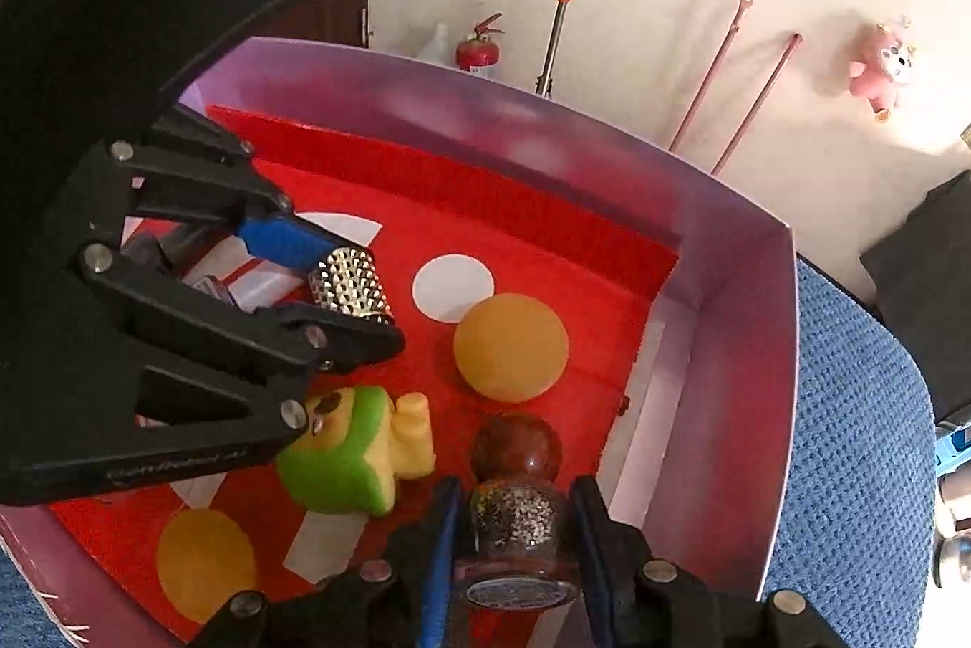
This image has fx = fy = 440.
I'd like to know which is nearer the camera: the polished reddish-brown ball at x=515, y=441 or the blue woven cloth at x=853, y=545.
the polished reddish-brown ball
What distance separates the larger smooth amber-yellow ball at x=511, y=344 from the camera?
14.2 centimeters
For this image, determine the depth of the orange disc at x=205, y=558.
10.1 centimeters
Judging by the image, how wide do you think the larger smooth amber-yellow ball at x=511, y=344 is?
3.8 centimeters
